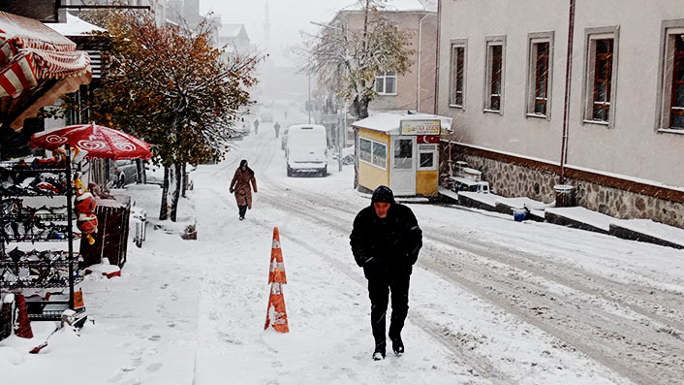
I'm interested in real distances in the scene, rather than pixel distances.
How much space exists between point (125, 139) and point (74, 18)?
9659 millimetres

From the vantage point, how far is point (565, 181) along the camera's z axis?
776 inches

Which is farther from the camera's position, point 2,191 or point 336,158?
point 336,158

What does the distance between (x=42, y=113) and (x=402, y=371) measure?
11.1 metres

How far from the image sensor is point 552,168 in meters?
20.3

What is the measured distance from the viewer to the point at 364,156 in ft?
88.3

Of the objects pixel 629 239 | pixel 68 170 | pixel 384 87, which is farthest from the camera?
pixel 384 87

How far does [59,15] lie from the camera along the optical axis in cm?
1566

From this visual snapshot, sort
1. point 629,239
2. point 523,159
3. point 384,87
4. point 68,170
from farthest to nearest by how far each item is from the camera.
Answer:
point 384,87
point 523,159
point 629,239
point 68,170

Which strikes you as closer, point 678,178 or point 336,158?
point 678,178

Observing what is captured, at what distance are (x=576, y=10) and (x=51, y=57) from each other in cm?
1442

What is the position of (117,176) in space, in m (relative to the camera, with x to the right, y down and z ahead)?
(-6.83, -0.47, 24.42)

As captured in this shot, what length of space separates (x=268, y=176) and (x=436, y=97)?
1370cm

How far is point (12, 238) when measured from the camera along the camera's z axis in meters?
8.12

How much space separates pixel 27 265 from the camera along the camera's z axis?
8208mm

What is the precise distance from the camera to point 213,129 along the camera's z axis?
18.7m

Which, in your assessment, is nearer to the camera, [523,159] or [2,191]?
[2,191]

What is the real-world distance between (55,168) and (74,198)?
190 centimetres

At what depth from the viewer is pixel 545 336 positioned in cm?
859

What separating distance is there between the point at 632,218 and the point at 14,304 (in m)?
13.2

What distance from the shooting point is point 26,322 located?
725cm

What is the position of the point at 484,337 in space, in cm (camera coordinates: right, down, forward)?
(148, 151, 850)

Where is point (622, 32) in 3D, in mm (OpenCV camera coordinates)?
(5985, -3415, 17743)
